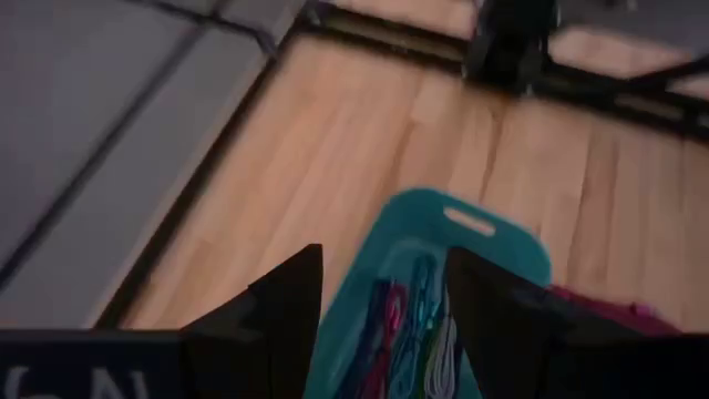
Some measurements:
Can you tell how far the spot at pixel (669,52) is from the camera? about 63.4 cm
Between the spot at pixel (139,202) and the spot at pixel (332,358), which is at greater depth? the spot at pixel (139,202)
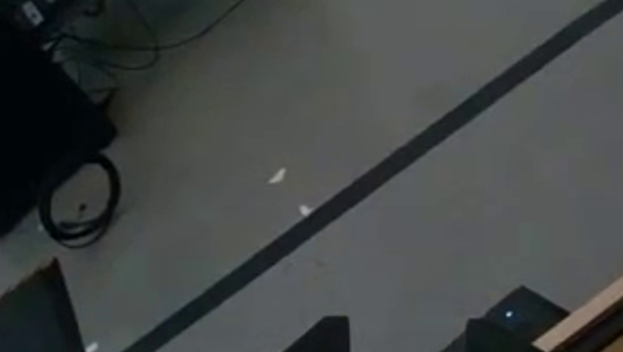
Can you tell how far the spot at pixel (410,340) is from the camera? about 155.2 cm
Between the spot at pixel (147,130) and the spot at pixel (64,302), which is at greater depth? the spot at pixel (147,130)
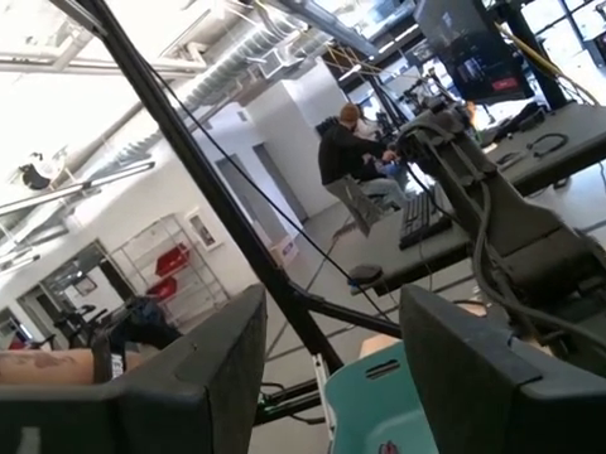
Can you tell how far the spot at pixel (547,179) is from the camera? about 94.6 cm
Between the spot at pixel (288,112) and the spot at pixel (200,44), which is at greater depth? the spot at pixel (288,112)
